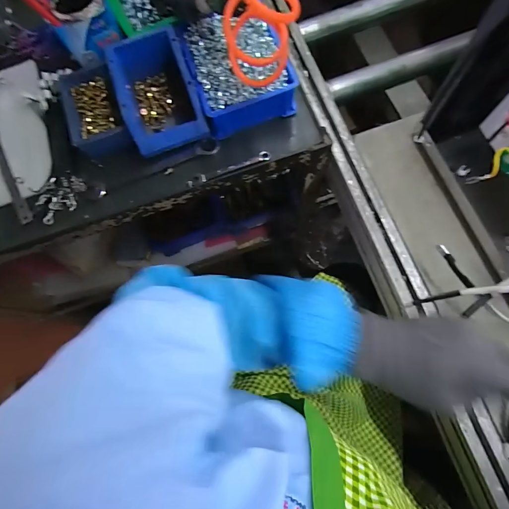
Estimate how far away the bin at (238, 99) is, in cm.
50.5
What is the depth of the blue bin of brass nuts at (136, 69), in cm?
50.5
